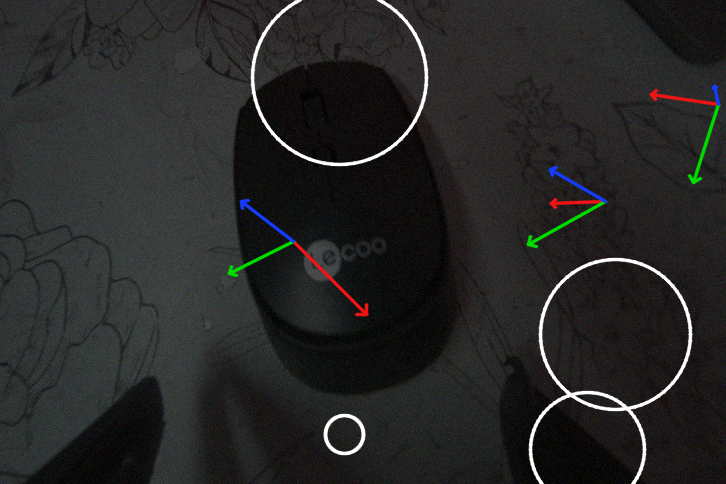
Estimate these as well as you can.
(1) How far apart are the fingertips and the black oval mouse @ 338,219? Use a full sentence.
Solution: The black oval mouse @ 338,219 is located 0.046 metres from the end effector's fingertips.
